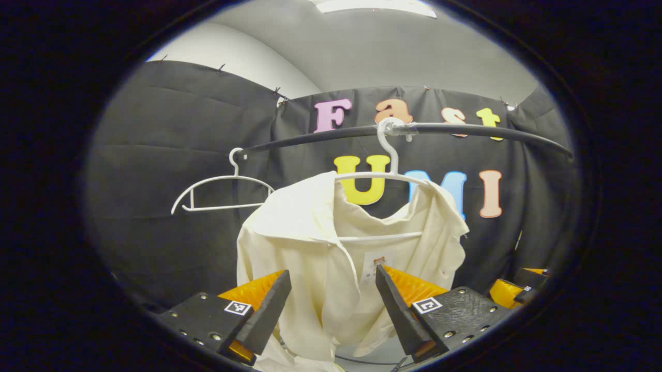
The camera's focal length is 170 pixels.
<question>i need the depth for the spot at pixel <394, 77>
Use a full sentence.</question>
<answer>From where the picture was taken, the spot at pixel <394, 77> is about 176.7 cm away.</answer>
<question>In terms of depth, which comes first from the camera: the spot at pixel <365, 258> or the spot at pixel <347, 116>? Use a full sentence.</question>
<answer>Out of the spot at pixel <365, 258> and the spot at pixel <347, 116>, closest to the camera is the spot at pixel <365, 258>.</answer>
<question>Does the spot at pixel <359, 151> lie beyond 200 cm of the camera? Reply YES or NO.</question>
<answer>NO.</answer>
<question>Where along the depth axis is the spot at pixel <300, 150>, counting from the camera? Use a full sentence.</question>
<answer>In camera coordinates, the spot at pixel <300, 150> has a depth of 109.1 cm.</answer>
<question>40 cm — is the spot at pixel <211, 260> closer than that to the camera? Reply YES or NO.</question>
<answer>NO.</answer>
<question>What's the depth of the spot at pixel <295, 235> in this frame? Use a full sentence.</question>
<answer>The z-distance from the camera to the spot at pixel <295, 235> is 13.8 cm.</answer>
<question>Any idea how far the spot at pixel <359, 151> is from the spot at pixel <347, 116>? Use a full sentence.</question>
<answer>Taking depth into account, the spot at pixel <359, 151> and the spot at pixel <347, 116> are 31.5 cm apart.</answer>
